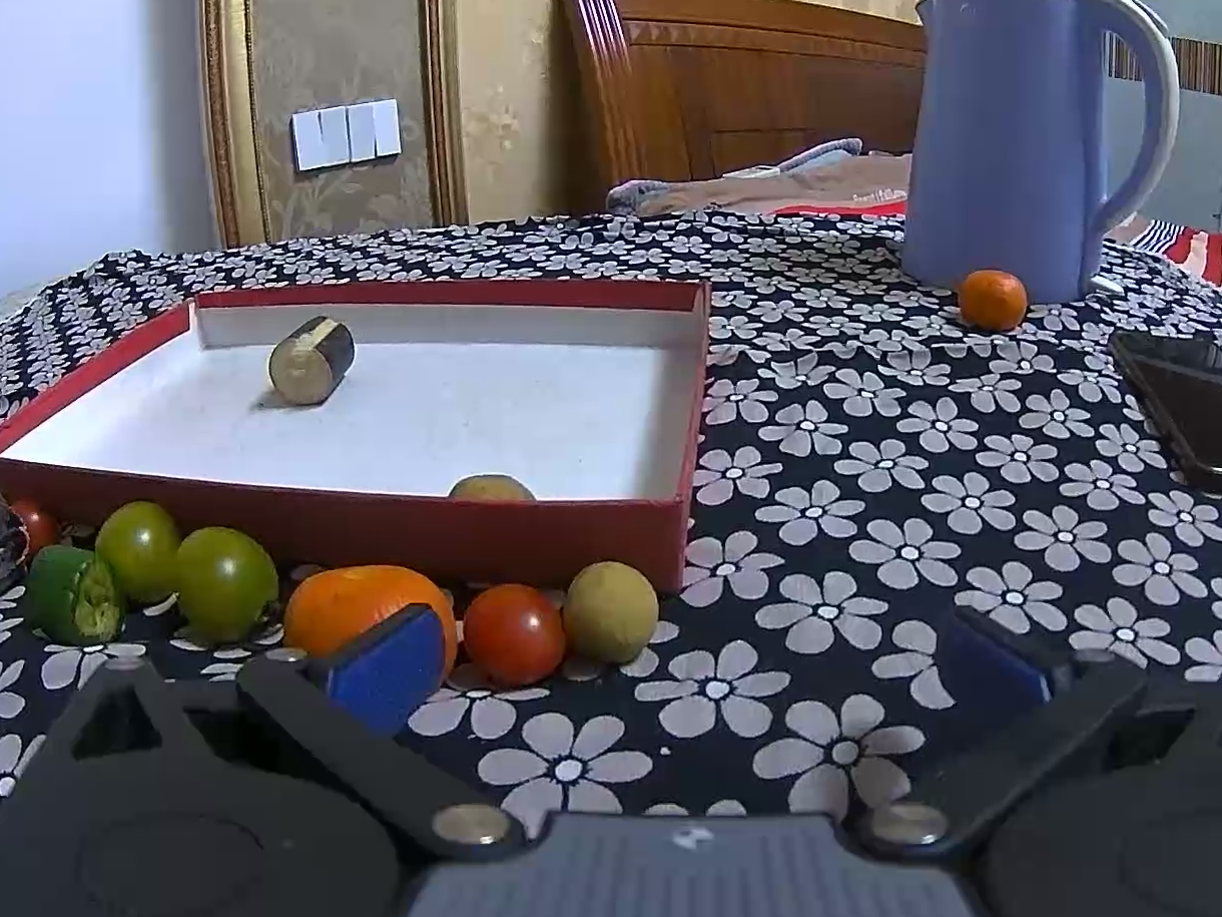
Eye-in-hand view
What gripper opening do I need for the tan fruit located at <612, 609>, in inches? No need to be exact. About 1 in.
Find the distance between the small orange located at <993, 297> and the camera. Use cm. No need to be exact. About 42 cm.
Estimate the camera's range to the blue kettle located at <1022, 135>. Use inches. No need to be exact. About 18 in.
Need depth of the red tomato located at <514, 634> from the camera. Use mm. About 177 mm.
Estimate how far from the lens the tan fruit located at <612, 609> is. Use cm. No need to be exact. About 18 cm.
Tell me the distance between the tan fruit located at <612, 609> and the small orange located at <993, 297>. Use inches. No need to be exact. About 13 in.
